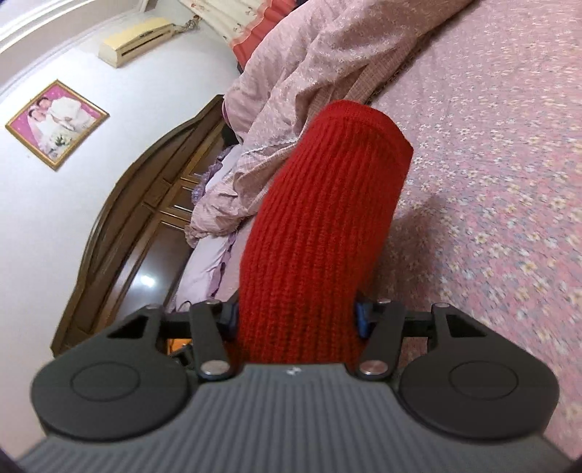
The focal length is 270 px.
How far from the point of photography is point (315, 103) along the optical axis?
522 millimetres

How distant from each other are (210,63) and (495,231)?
105.70 inches

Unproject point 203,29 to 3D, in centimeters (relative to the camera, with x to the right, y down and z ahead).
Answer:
(-98.3, -210.1, 222.1)

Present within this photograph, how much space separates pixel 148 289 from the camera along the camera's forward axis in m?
1.143

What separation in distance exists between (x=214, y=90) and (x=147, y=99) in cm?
61.2

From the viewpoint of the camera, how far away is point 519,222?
0.481 ft

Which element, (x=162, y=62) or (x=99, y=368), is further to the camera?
(x=162, y=62)

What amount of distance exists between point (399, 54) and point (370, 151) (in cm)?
43.8

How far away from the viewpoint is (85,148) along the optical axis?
1.262 m

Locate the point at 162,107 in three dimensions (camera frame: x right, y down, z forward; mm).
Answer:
(-981, -868, 1696)

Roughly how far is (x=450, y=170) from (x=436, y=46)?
0.312 m

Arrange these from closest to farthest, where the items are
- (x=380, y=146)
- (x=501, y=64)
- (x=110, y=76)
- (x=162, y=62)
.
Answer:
1. (x=380, y=146)
2. (x=501, y=64)
3. (x=110, y=76)
4. (x=162, y=62)

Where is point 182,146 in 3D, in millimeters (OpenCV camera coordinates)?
(-745, -519, 1630)

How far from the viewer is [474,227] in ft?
0.601

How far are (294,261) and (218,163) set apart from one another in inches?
60.44

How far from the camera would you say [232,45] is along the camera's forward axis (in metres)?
2.137

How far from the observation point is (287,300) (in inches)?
4.01

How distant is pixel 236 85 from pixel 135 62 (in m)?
1.389

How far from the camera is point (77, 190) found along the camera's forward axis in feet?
3.833

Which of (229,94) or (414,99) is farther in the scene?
(229,94)

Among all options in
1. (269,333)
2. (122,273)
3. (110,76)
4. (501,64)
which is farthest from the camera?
(110,76)

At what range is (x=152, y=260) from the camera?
1212 mm

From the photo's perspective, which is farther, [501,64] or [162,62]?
[162,62]
